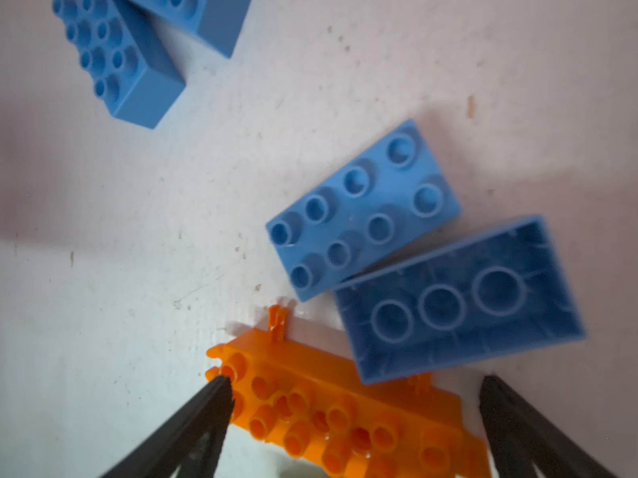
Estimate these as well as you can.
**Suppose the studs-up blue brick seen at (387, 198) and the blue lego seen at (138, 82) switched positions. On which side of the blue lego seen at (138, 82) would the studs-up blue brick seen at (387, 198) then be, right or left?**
left

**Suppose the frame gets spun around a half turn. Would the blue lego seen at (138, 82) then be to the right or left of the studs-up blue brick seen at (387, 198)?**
right

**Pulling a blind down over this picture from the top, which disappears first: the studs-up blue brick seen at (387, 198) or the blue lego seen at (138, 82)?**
the blue lego

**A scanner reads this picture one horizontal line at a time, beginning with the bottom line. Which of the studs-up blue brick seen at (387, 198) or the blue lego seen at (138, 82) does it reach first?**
the studs-up blue brick

